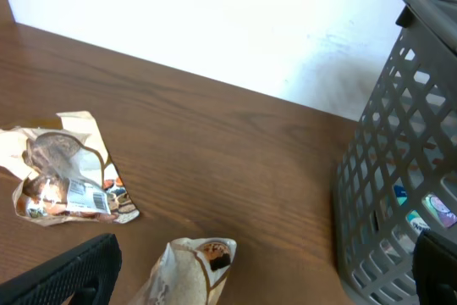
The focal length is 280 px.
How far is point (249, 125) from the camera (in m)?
0.517
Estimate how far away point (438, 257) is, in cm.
7.7
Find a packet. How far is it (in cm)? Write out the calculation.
Pixel: (51, 152)
Edge pixels: (12, 197), (107, 151)
Size in the image = √((107 - 12)² + (197 - 151)²) = 106 px
Physical size ≈ 12.8 cm
Depth = focal length × physical size / size in the image = 280 × 12.8 / 106 = 33.8 cm
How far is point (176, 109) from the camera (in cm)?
50.0
